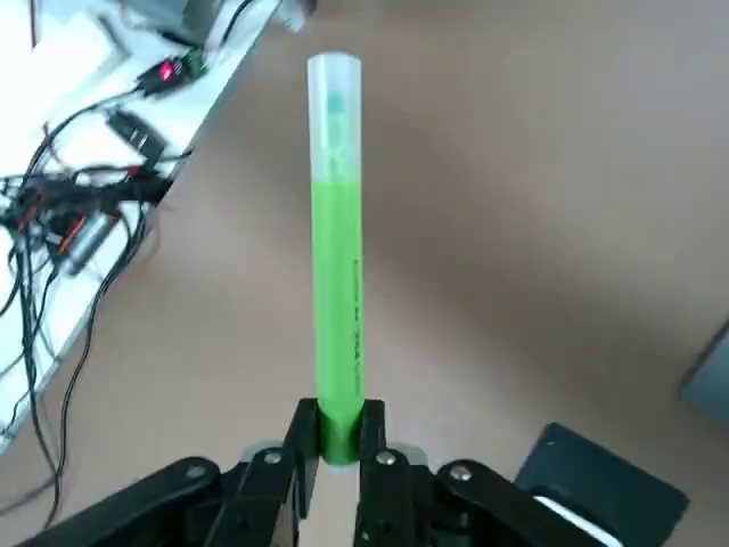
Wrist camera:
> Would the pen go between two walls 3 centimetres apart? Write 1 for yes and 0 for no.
1
